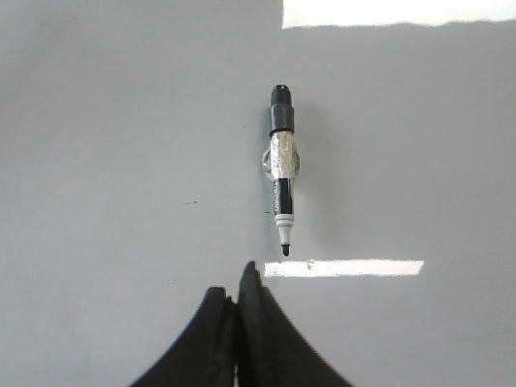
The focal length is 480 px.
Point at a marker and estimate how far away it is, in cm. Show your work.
Position in the image: (281, 160)
Edges: (281, 85), (281, 244)
Apparent span = 244 - 85 = 159 px
Actual span ~ 12.6 cm
Distance = focal length * actual span / apparent span = 480 * 12.6 / 159 = 38.0 cm
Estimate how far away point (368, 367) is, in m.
0.355
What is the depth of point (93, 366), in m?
0.355
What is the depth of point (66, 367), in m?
0.355
